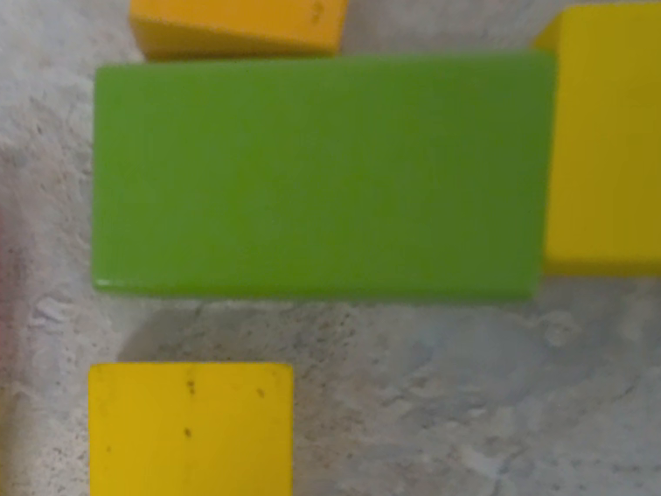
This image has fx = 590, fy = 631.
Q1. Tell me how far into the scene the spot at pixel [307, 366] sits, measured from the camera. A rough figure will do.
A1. 4 inches

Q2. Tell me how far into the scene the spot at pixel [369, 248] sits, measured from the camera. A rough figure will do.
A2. 3 inches

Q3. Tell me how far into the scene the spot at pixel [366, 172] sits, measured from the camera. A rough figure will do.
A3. 3 inches

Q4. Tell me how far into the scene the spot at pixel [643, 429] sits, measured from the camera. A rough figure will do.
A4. 4 inches

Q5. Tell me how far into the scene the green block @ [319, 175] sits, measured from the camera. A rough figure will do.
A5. 3 inches

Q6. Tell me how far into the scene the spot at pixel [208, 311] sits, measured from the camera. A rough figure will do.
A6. 4 inches

